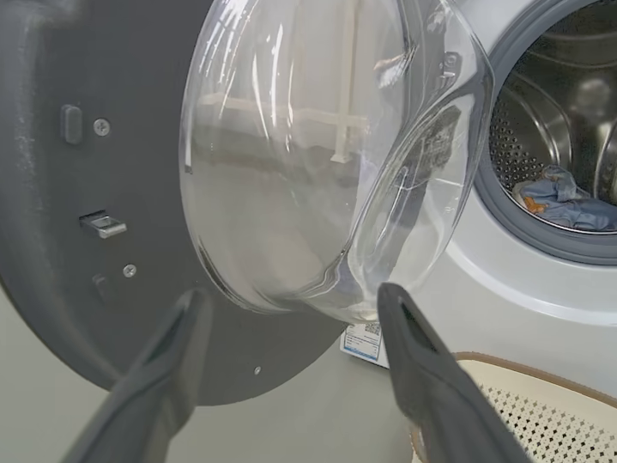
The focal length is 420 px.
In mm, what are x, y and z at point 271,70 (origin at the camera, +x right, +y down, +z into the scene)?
(-19, -84, 217)

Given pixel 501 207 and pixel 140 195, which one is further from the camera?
pixel 501 207

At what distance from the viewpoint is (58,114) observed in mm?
161

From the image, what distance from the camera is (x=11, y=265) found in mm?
176

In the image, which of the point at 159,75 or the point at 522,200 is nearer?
the point at 159,75

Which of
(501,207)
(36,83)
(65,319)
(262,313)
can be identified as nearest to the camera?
(36,83)

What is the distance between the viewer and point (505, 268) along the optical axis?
55.4 cm

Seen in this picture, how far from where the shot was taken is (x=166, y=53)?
188mm

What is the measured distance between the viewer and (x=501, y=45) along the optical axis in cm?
44.8

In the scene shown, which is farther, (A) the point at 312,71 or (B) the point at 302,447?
(B) the point at 302,447

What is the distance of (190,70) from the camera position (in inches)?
7.94

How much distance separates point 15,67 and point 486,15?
1.498ft

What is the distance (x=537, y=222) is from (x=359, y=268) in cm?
37.7

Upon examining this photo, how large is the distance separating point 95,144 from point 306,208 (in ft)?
0.372

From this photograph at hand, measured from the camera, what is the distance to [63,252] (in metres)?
0.181

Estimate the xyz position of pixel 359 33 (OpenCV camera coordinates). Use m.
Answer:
(0.030, -0.116, 0.243)

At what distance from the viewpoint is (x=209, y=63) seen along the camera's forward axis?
206 millimetres

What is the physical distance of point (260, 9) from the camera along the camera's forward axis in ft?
0.696

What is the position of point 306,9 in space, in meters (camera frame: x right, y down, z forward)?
(-0.001, -0.120, 0.224)

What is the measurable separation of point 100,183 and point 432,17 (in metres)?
0.229

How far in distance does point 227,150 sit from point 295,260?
3.00 inches

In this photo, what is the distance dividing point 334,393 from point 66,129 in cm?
59.9

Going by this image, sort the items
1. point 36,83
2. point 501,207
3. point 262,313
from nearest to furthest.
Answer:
point 36,83, point 262,313, point 501,207
